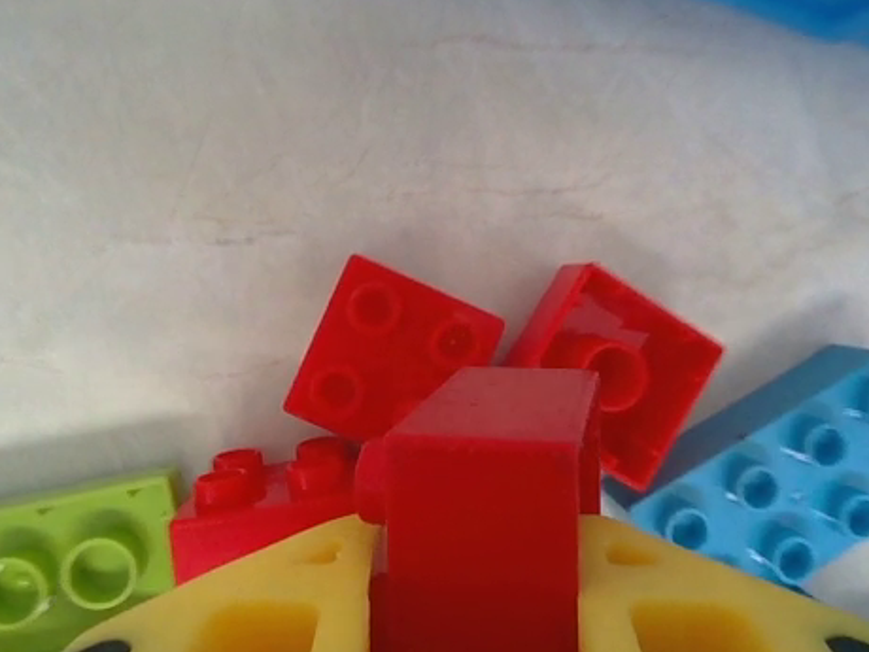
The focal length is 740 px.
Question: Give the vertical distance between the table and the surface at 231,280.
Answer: 0.0 cm

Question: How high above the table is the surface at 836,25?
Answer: 2.8 cm

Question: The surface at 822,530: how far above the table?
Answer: 1.9 cm

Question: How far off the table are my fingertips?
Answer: 6.3 cm

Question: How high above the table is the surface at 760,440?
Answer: 1.9 cm

